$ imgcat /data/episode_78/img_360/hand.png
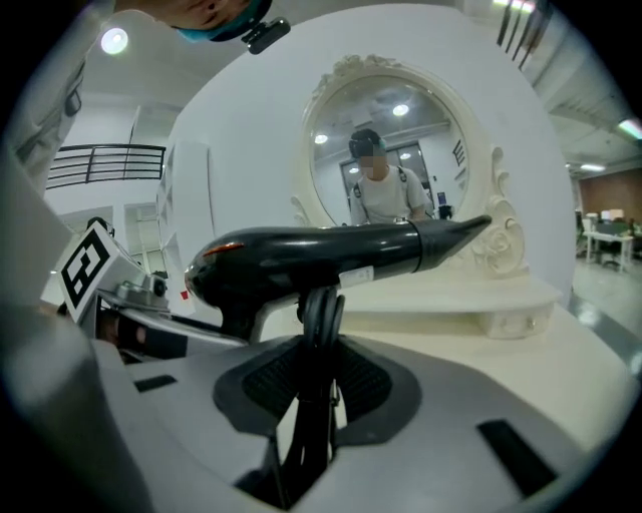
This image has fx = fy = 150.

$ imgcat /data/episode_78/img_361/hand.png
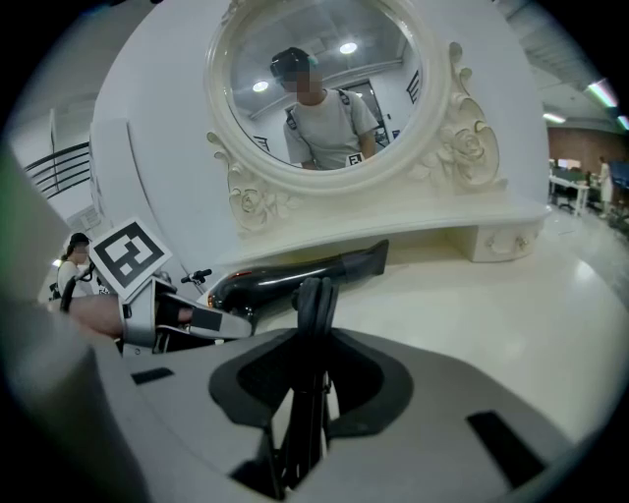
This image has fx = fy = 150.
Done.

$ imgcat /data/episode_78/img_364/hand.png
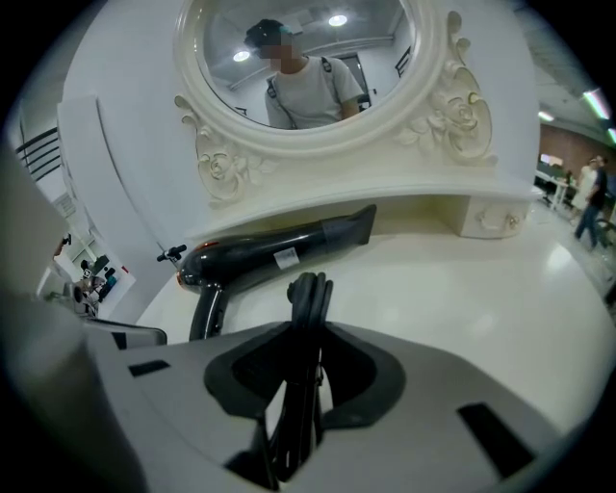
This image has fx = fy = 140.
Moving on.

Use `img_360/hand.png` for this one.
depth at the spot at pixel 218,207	82.9 centimeters
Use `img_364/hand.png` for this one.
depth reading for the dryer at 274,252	17.0 centimeters
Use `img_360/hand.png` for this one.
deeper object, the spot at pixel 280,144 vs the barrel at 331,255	the spot at pixel 280,144
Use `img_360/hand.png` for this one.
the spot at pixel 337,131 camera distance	40.2 centimeters
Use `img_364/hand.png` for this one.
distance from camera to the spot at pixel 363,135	19.7 centimeters
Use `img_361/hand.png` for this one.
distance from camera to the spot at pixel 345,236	22.7 centimeters
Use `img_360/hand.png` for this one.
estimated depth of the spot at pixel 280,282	11.7 centimeters
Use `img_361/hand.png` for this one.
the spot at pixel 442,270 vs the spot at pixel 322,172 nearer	the spot at pixel 442,270
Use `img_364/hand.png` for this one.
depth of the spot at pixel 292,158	25.0 centimeters
